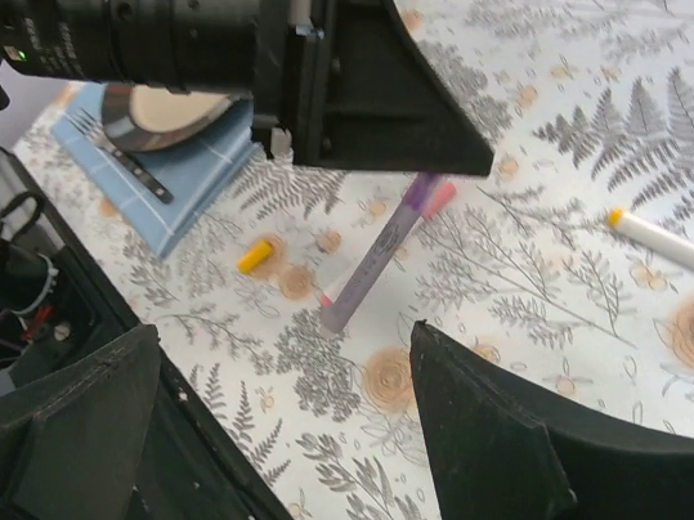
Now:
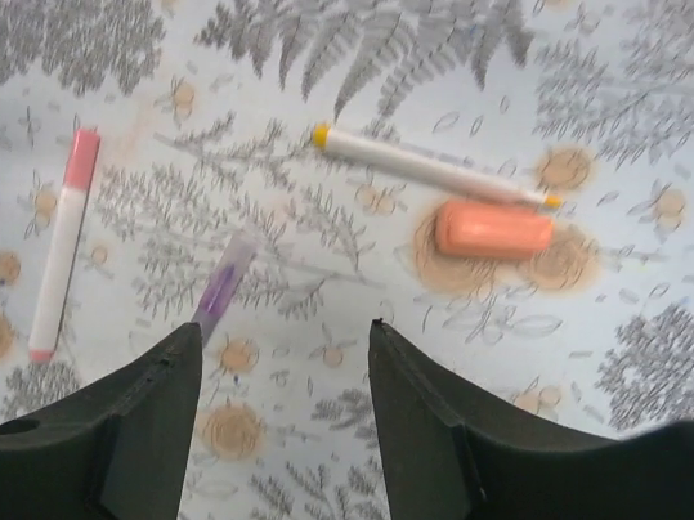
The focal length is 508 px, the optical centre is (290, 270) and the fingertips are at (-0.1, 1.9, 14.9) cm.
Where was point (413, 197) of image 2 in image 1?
[686, 284]
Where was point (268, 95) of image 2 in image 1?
[579, 181]
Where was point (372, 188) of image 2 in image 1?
[647, 268]
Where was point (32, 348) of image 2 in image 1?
[325, 301]
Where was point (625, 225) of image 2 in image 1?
out of view
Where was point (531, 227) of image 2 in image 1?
out of view
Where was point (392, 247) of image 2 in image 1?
[652, 318]
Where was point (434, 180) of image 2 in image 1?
out of view
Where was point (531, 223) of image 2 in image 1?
out of view
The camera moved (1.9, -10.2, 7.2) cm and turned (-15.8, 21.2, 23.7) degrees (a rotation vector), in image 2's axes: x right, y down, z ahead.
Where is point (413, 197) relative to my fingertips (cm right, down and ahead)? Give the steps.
In image 1: (686, 284)
Lens distortion: small
With the camera's turn undone = (686, 284) rotated by (15.8, -21.2, -23.7) degrees = (411, 46)
Parallax in y = 46 - 197 = -151 px
Pixels from centre = 46 - 270 = -224 px
Depth = (focal length * move down - pixels from centre * move ahead) / parallax = (508 * (-10.2) - (-224) * 7.2) / (-151) = (-5181.6 - (-1612.8)) / (-151) = -3568.8 / (-151) = 23.6 cm
Right of the camera = (x - centre x) * depth / focal length = (413 - 290) * 23.6 / 508 = 5.7 cm
Down from the camera = (y - centre y) * depth / focal length = (197 - 270) * 23.6 / 508 = -3.4 cm
From the fingertips = (right, down, depth) - fingertips = (5.7, -3.4, 23.6) - (-0.1, 1.9, 14.9) = (5.8, -5.3, 8.7) cm
Between the fingers? no
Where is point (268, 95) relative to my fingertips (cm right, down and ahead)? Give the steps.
In image 1: (579, 181)
Lens distortion: small
With the camera's turn undone = (579, 181) rotated by (15.8, -21.2, -23.7) degrees = (302, -27)
Parallax in y = -27 - 95 = -122 px
Pixels from centre = -27 - 270 = -297 px
Depth = (focal length * move down - pixels from centre * move ahead) / parallax = (508 * (-10.2) - (-297) * 7.2) / (-122) = (-5181.6 - (-2138.4)) / (-122) = -3043.2 / (-122) = 24.9 cm
Right of the camera = (x - centre x) * depth / focal length = (268 - 290) * 24.9 / 508 = -1.1 cm
Down from the camera = (y - centre y) * depth / focal length = (95 - 270) * 24.9 / 508 = -8.6 cm
From the fingertips = (right, down, depth) - fingertips = (-1.1, -8.6, 24.9) - (-0.1, 1.9, 14.9) = (-1.0, -10.5, 10.0) cm
Between the fingers? no
